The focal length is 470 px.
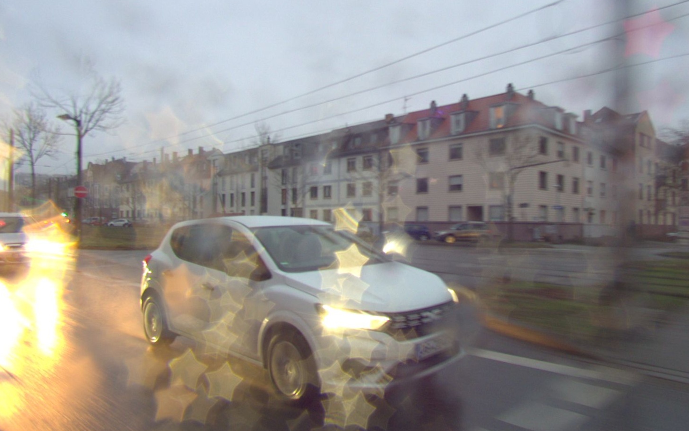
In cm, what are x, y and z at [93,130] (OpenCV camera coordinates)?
(-1320, -436, 2580)

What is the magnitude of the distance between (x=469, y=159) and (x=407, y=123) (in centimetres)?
1291

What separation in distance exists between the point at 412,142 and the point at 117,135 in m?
31.9

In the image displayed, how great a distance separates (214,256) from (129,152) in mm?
22376

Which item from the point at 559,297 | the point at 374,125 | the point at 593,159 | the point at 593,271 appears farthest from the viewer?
the point at 374,125

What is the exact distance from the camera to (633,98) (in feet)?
17.0

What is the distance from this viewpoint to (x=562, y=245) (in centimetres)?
3940

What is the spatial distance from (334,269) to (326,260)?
411 millimetres

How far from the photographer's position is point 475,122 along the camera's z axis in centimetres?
4601

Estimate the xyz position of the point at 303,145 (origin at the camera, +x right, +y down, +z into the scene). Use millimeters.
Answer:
(-5739, -9537, 66589)

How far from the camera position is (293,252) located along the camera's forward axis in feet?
16.9

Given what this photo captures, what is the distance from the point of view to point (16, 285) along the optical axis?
1448 centimetres

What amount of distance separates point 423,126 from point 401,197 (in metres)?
7.92

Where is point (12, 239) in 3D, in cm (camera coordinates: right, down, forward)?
(-981, 68, 1472)

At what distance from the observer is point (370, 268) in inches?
202

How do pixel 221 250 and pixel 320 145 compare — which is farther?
pixel 320 145

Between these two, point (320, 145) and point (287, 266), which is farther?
point (320, 145)

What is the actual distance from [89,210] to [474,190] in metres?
31.8

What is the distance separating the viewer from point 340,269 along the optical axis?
4.83m

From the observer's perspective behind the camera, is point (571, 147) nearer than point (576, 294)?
No

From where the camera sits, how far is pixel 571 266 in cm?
1432

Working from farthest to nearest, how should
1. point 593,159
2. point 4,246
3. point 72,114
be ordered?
point 593,159 > point 72,114 > point 4,246

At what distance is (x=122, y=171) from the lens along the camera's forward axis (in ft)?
81.7
